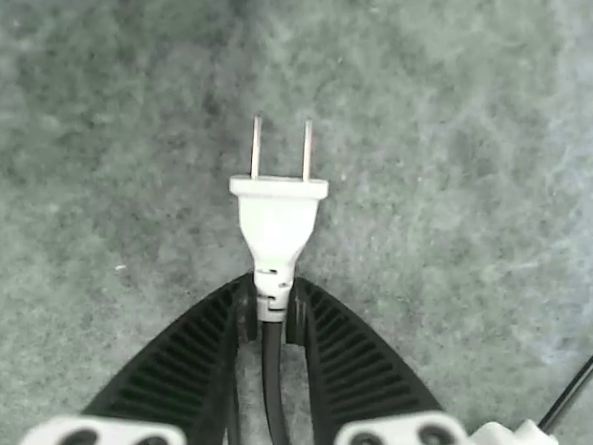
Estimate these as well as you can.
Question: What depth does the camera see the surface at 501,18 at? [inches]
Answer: Roughly 4.9 inches.

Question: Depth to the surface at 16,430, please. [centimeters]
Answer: 13.6 centimeters, roughly.

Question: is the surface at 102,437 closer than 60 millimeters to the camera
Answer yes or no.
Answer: no

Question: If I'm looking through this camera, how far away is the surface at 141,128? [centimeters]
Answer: About 12.0 centimeters from the camera.

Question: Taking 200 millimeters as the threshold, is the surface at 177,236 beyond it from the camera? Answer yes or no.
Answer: no

